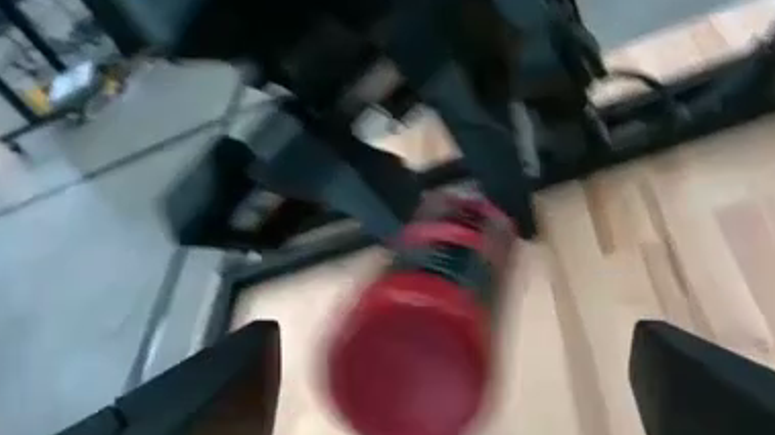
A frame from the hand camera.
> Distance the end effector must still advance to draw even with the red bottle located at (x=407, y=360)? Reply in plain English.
Along the gripper's pointing direction, the red bottle located at (x=407, y=360) lies ahead of the fingertips by 0.006 metres.
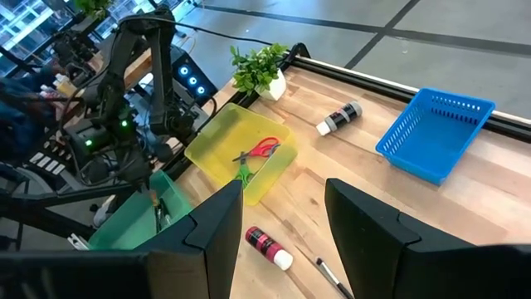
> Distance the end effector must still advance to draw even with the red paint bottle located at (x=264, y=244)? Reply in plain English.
Along the gripper's pointing direction, the red paint bottle located at (x=264, y=244) lies ahead of the fingertips by 0.295 metres.
